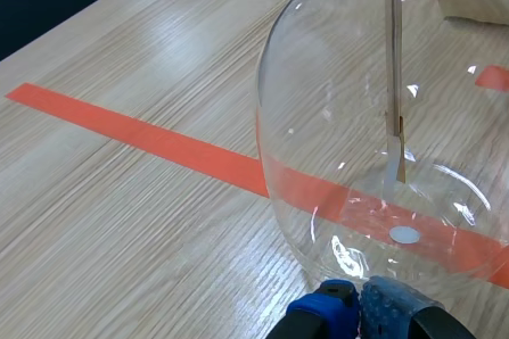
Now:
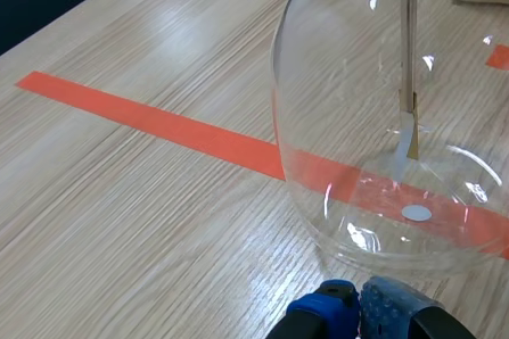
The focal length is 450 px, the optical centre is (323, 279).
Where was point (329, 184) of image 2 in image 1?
[317, 204]
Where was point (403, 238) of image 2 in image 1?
[391, 260]
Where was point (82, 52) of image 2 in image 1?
[74, 65]
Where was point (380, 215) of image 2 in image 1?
[368, 236]
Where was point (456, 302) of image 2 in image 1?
hidden
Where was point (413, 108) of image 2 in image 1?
[400, 132]
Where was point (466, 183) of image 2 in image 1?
[454, 205]
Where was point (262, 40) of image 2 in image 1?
[254, 55]
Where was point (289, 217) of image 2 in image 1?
[276, 238]
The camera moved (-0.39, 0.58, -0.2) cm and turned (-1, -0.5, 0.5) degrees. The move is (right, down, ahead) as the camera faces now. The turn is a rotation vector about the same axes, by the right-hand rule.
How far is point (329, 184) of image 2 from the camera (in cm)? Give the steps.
Match in image 1: (317, 204)
Lens distortion: small
Corrected for the turn = (317, 204) rotated by (1, 0.5, -0.5) degrees = (320, 196)
Shift in y = 196 - 184 = 12 px
Pixels from centre = 196 - 279 = -83 px
Depth = (focal length * move down - pixels from centre * move ahead) / shift = (450 * 0.58 - (-83) * (-0.2)) / 12 = (261 - 16.6) / 12 = 244.4 / 12 = 20.4 cm
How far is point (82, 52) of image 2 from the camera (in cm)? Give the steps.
Match in image 1: (74, 65)
Lens distortion: small
Corrected for the turn = (74, 65) rotated by (1, 0.5, -0.5) degrees = (75, 59)
Shift in x = 75 - 82 = -7 px, too small to triangulate
Depth: about 34.5 cm
